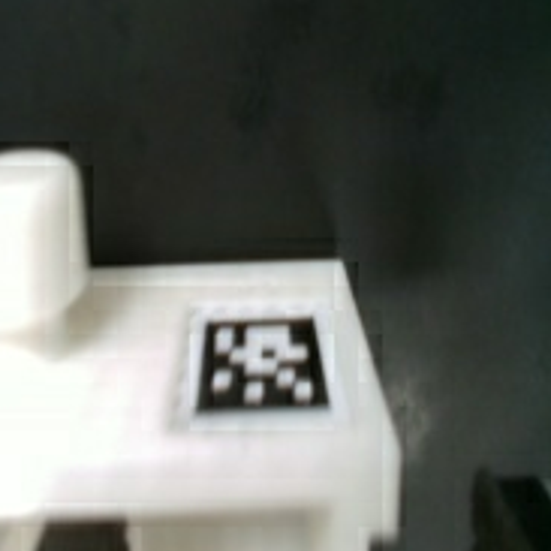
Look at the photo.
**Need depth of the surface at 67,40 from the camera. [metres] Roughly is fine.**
0.09 m.

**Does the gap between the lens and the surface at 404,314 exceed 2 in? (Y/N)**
Y.

